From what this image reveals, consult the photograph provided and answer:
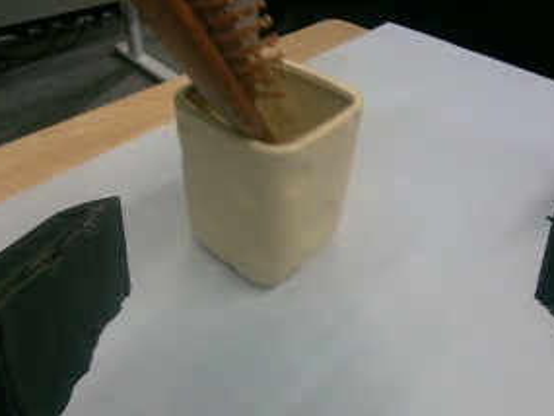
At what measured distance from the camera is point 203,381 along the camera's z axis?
224 millimetres

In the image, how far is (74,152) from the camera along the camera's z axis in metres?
0.386

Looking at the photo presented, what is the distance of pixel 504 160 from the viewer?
1.258ft

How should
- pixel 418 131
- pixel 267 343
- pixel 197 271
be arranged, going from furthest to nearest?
pixel 418 131, pixel 197 271, pixel 267 343

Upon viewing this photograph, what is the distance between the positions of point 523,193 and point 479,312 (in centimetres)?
14.3

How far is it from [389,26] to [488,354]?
50.3 centimetres

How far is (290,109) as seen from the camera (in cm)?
26.9

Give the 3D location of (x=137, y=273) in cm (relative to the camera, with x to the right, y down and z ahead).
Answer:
(-8.9, 4.1, 27.2)

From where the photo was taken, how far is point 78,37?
188.4 centimetres

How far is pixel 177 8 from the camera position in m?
0.139

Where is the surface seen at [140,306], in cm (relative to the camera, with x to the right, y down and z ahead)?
(-8.1, 5.8, 25.5)

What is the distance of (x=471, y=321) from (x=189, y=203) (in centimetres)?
19.0

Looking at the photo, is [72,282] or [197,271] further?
[197,271]

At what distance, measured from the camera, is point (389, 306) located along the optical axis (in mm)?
264

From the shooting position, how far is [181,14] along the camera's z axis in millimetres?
141

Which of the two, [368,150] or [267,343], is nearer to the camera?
[267,343]

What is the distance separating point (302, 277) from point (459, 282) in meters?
0.107

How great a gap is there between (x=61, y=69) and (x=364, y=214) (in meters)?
1.744

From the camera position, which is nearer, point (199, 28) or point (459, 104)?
point (199, 28)

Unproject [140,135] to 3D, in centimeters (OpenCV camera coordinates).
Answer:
(-13.0, -7.0, 40.9)

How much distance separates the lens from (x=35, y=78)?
1639mm

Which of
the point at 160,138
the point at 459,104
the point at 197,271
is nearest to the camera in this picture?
the point at 197,271

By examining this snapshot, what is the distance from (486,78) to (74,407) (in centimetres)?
52.4
